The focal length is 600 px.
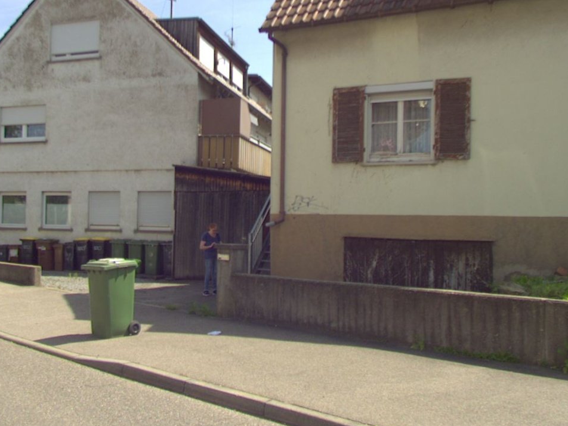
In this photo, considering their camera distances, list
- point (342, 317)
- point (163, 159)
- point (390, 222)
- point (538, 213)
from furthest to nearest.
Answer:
1. point (163, 159)
2. point (390, 222)
3. point (538, 213)
4. point (342, 317)

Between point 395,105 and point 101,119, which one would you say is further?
point 101,119

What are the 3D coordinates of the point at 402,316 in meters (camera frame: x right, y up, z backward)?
(1.43, -1.24, -7.60)

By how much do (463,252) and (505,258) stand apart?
2.00 ft

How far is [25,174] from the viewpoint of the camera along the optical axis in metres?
20.2

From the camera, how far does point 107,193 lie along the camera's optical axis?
769 inches

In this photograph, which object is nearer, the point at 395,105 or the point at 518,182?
the point at 518,182

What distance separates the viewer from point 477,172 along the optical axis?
33.8ft

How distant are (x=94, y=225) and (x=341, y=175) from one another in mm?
11471

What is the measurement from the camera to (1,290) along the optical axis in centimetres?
1490

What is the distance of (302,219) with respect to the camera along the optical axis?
443 inches

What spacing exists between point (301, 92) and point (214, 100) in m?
9.77

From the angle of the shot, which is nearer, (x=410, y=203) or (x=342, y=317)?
(x=342, y=317)

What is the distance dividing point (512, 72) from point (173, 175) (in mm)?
11372

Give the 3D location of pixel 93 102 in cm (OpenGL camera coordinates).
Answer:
(-649, 366, -1964)

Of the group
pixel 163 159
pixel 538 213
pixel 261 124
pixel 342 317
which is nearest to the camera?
pixel 342 317

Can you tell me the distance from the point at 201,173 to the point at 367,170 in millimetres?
9053

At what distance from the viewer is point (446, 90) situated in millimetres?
10494

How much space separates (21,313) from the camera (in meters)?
11.2

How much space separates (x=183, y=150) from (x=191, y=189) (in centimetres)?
210

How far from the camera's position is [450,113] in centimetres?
1043

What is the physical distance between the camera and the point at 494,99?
10291mm

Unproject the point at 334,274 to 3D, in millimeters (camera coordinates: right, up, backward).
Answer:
(890, -1090, -11053)
